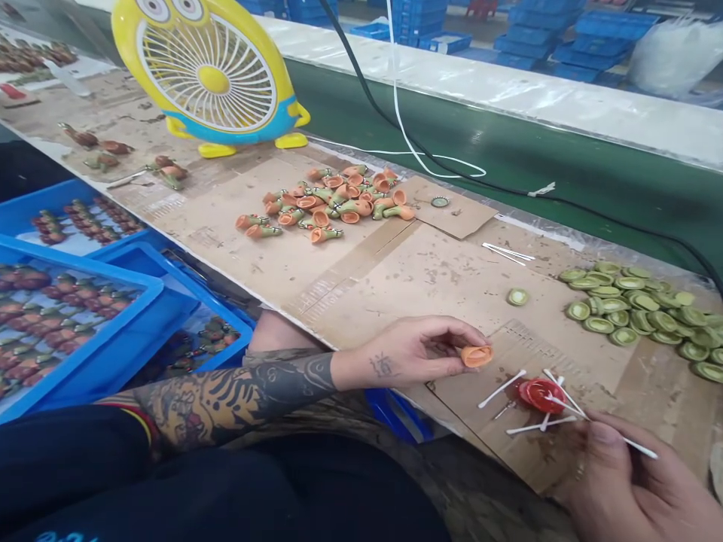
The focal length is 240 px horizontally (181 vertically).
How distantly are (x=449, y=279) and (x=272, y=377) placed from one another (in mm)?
273

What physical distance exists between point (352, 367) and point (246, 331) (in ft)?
0.957

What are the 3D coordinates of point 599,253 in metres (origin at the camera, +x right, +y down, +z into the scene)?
(0.386, -0.038, 0.349)

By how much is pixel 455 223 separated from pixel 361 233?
6.33 inches

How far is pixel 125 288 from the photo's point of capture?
518 mm

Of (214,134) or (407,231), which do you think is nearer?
(407,231)

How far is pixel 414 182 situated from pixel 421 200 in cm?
7.0

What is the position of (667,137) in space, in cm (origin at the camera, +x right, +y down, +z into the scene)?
(73.6, -42.5, 50.9)

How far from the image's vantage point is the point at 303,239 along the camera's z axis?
0.401 meters

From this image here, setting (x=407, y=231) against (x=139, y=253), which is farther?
(x=139, y=253)

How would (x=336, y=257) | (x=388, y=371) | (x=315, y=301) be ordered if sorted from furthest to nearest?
(x=336, y=257) → (x=315, y=301) → (x=388, y=371)

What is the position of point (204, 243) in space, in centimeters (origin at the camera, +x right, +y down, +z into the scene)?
(-25.6, -5.9, 41.1)

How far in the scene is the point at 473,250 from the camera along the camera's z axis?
1.208 feet

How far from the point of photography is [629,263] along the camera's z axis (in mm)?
338

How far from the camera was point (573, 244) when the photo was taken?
35.8cm

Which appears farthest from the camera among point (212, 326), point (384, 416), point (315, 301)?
point (212, 326)

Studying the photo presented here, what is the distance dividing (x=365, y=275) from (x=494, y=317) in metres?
0.195

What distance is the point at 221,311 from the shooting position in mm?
470

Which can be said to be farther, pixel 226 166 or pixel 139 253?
pixel 139 253

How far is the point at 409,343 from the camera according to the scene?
214 mm

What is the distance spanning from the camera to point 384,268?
36.2cm

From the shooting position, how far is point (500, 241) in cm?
37.5

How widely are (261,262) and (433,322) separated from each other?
0.289 metres
